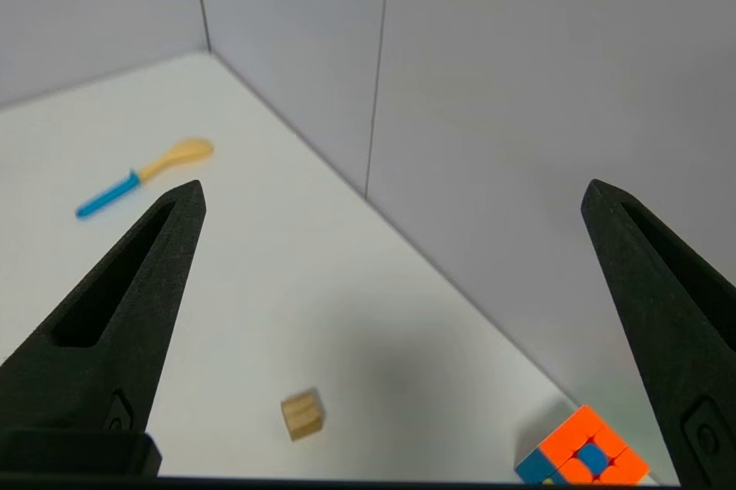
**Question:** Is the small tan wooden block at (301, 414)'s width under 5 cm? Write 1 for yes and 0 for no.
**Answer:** 1

